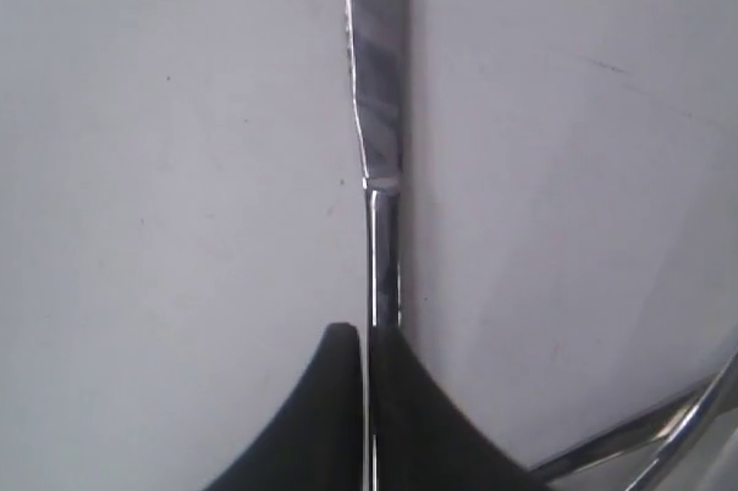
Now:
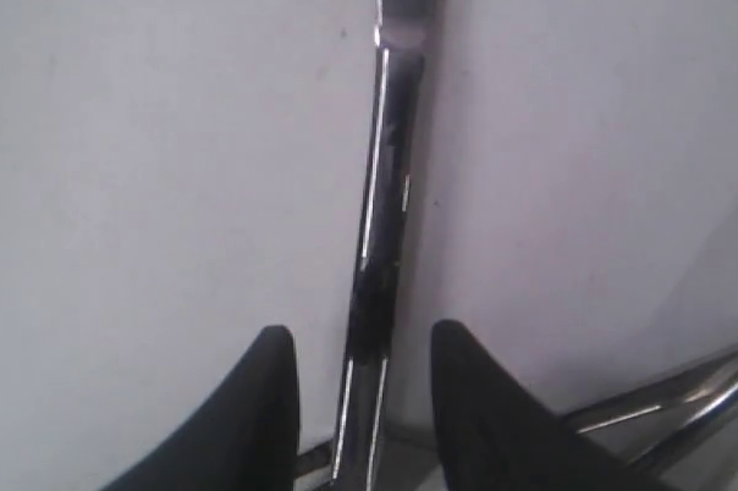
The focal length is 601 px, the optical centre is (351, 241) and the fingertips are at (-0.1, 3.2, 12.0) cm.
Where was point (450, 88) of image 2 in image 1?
[423, 214]
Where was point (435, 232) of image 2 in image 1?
[429, 322]
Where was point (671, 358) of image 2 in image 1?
[630, 405]
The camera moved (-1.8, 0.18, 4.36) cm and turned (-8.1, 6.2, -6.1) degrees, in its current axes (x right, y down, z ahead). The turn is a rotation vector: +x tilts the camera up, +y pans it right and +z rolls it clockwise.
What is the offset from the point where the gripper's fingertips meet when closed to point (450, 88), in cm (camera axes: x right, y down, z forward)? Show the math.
Match in image 1: (423, 214)
Lens distortion: small
Corrected for the turn = (423, 214) rotated by (8.1, -6.2, 6.1) degrees = (365, 133)
Disparity in x = 365 - 450 = -85 px
Pixels from centre = 365 - 351 = 14 px
Depth = (focal length * move right - pixels from centre * move ahead) / disparity = (601 * (-1.8) - 14 * 4.36) / (-85) = (-1081.8 - 61.04) / (-85) = -1142.84 / (-85) = 13.4 cm
Right of the camera = (x - centre x) * depth / focal length = (450 - 351) * 13.4 / 601 = 2.2 cm
Down from the camera = (y - centre y) * depth / focal length = (88 - 241) * 13.4 / 601 = -3.4 cm
Offset = (right, down, depth) - fingertips = (2.2, -3.4, 13.4) - (-0.1, 3.2, 12.0) = (2.3, -6.6, 1.4) cm
If I closed now, would that point be between the fingertips? no
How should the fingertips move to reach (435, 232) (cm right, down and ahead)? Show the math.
Match in image 1: (429, 322)
Lens distortion: small
Corrected for the turn = (429, 322) rotated by (8.1, -6.2, 6.1) degrees = (359, 241)
Disparity in x = 359 - 435 = -76 px
Pixels from centre = 359 - 351 = 8 px
Depth = (focal length * move right - pixels from centre * move ahead) / disparity = (601 * (-1.8) - 8 * 4.36) / (-76) = (-1081.8 - 34.88) / (-76) = -1116.68 / (-76) = 14.7 cm
Right of the camera = (x - centre x) * depth / focal length = (435 - 351) * 14.7 / 601 = 2.1 cm
Down from the camera = (y - centre y) * depth / focal length = (232 - 241) * 14.7 / 601 = -0.2 cm
Offset = (right, down, depth) - fingertips = (2.1, -0.2, 14.7) - (-0.1, 3.2, 12.0) = (2.2, -3.4, 2.7) cm
If I closed now, would that point be between the fingertips? no
